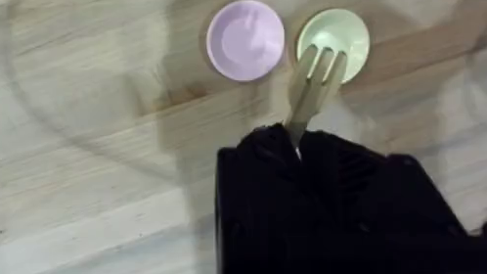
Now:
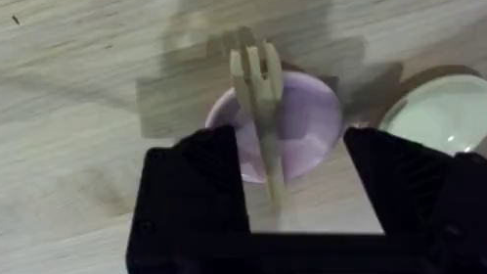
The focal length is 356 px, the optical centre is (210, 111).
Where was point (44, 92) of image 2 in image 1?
[104, 17]
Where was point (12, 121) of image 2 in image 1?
[84, 37]
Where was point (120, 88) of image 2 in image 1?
[146, 16]
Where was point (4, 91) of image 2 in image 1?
[83, 16]
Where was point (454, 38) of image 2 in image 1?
out of view
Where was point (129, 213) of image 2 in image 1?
[147, 115]
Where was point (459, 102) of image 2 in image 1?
[345, 31]
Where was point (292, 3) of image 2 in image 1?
out of view
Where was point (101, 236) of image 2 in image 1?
[128, 135]
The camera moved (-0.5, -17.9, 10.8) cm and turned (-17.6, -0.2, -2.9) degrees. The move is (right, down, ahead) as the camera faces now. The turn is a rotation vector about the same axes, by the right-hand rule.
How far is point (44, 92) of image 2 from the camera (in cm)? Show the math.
In image 1: (104, 17)
Lens distortion: small
Without the rotation = (104, 17) rotated by (17.6, 0.2, 2.9) degrees = (98, -121)
Disparity in y = -121 - 92 = -213 px
Pixels from centre = -121 - 111 = -232 px
Depth = (focal length · move down - pixels from centre · move ahead) / disparity = (356 · (-17.9) - (-232) · 10.8) / (-213) = (-6372.4 - (-2505.6)) / (-213) = -3866.8 / (-213) = 18.2 cm
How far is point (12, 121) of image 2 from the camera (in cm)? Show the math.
In image 1: (84, 37)
Lens distortion: small
Without the rotation = (84, 37) rotated by (17.6, 0.2, 2.9) degrees = (77, -96)
Disparity in y = -96 - 121 = -217 px
Pixels from centre = -96 - 111 = -207 px
Depth = (focal length · move down - pixels from centre · move ahead) / disparity = (356 · (-17.9) - (-207) · 10.8) / (-217) = (-6372.4 - (-2235.6)) / (-217) = -4136.8 / (-217) = 19.1 cm
